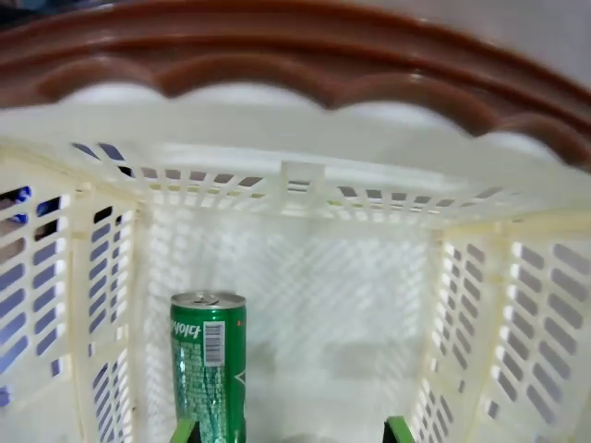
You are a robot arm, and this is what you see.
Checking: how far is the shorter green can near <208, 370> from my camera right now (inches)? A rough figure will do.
7 inches
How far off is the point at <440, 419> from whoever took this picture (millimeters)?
194 millimeters
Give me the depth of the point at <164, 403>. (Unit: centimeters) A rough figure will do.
28 centimeters
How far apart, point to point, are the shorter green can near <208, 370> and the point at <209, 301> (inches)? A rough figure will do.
2 inches
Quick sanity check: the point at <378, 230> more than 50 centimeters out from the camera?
Nope
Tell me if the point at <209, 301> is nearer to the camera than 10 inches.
Yep
